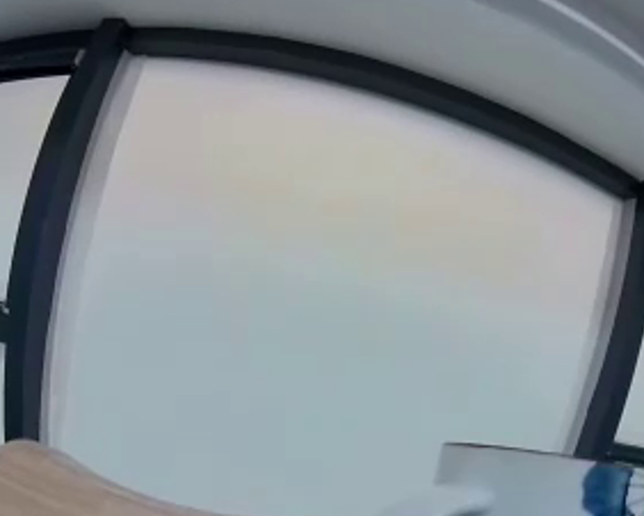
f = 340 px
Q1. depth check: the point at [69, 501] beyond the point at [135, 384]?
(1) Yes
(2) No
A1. (2) No

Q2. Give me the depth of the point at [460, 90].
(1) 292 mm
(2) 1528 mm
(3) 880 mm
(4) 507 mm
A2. (3) 880 mm

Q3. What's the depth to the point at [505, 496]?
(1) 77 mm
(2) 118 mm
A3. (1) 77 mm

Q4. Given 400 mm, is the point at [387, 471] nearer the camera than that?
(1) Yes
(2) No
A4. (2) No

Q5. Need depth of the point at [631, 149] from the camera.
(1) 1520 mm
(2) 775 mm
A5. (2) 775 mm

